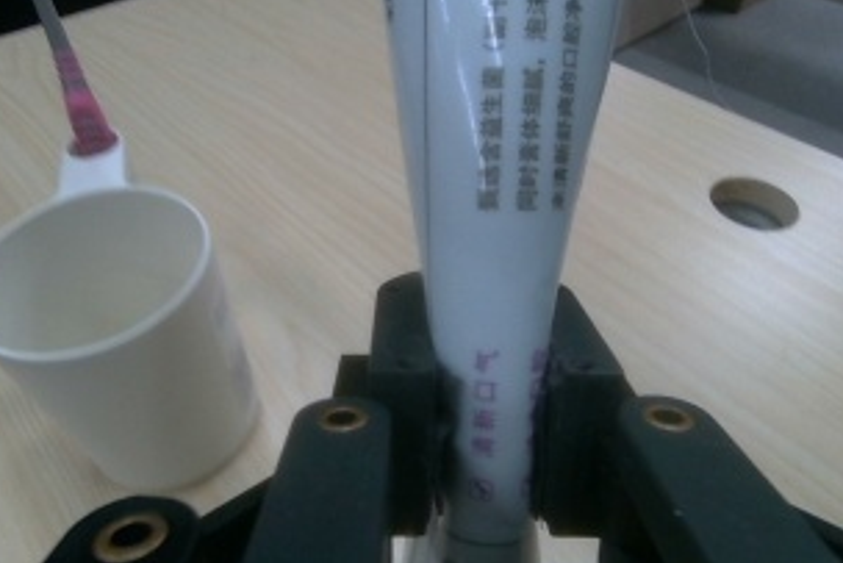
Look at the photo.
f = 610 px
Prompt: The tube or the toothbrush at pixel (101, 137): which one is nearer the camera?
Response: The tube.

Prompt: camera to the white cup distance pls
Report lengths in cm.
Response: Approx. 23.8cm.

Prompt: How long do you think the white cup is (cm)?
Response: Approx. 11.3cm.

